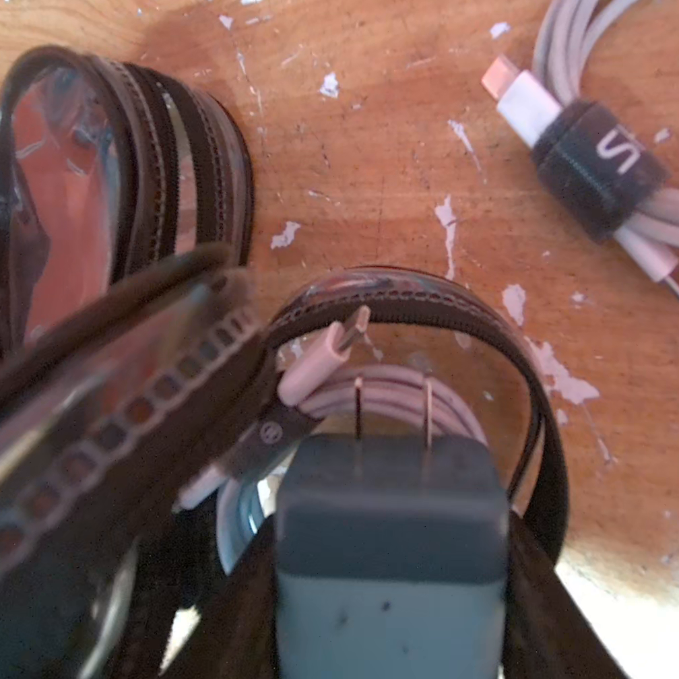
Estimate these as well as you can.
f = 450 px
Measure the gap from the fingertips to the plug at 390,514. 1.1 inches
